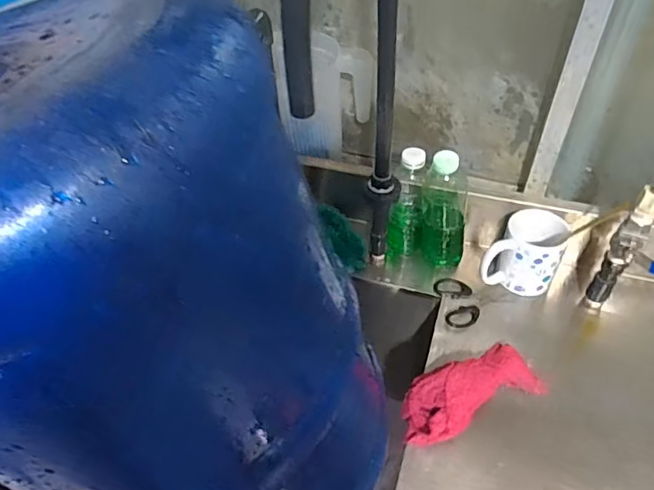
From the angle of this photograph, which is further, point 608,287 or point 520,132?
point 520,132

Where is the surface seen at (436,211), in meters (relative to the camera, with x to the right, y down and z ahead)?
(0.154, -0.047, 0.711)

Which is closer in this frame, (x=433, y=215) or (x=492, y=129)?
(x=433, y=215)

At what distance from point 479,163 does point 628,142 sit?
0.22 meters

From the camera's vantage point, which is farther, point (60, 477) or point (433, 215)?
point (433, 215)

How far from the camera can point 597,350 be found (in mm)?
729

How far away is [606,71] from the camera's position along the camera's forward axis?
0.66m

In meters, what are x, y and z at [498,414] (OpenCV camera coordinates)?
(0.209, 0.206, 0.617)

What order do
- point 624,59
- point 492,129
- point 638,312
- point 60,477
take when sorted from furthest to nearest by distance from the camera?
1. point 492,129
2. point 638,312
3. point 624,59
4. point 60,477

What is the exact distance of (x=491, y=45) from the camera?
2.328 feet

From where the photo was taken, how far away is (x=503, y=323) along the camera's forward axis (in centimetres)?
72.2

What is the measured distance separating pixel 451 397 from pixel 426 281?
0.735 ft

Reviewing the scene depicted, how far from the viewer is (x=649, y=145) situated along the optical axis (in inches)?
28.22

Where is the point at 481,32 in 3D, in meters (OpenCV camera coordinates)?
(0.214, -0.294, 0.701)

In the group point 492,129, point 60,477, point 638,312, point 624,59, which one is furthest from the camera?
point 492,129

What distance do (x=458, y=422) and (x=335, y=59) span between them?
51.5 centimetres

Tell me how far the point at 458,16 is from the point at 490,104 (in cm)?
14.4

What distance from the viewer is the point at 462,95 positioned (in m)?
0.78

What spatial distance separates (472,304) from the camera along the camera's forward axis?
71.6 cm

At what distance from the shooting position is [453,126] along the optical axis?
82.1 centimetres

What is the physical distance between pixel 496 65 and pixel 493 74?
16 millimetres

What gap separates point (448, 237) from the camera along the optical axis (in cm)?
71.9

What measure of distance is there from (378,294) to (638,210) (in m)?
0.35
